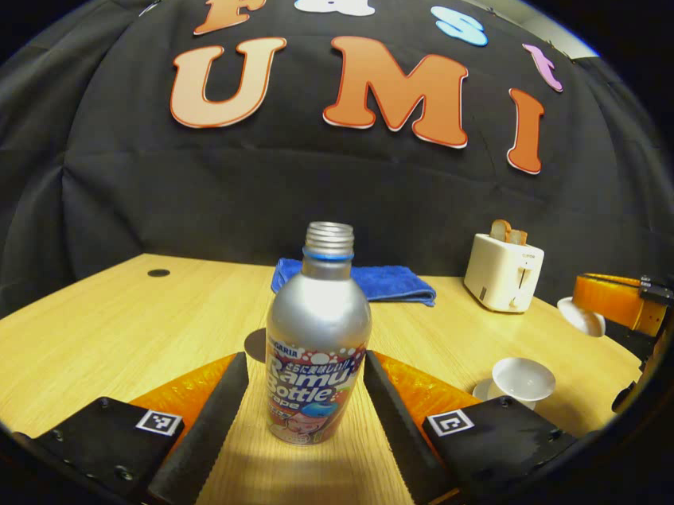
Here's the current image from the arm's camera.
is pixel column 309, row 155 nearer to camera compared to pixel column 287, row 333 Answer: No
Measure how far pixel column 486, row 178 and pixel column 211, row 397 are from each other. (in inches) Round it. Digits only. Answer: 28
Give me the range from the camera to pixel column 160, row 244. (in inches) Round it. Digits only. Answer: 21
